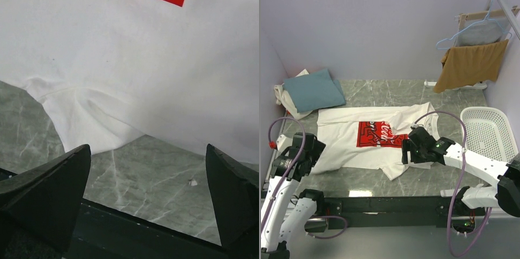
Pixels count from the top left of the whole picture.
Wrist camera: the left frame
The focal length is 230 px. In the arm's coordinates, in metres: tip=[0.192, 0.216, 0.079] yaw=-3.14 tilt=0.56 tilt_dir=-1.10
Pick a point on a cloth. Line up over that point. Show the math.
Cloth: pixel (196, 72)
Going straight down, the gripper lands at: (170, 116)
Error right in the image ≈ 0.022 m
Error up in the image ≈ 0.041 m
Image right, in the arm's axes = (cos(yaw), sin(yaw)) = (cos(-3.14), sin(-3.14)) = (-1.000, -0.002)
Image up, in the arm's axes = (-sin(yaw), cos(yaw)) = (0.002, -1.000)
Move = error right × image right + error up × image up = 0.022 × (-1.000, -0.002) + 0.041 × (0.002, -1.000) = (-0.022, -0.041) m
New position = tip + move = (0.192, 0.216) + (-0.022, -0.041) = (0.170, 0.175) m
Distance to move = √((-0.022)² + (-0.041)²) = 0.047 m
Lined up before moving (within 0.02 m)? 0.047 ≥ 0.02, so no
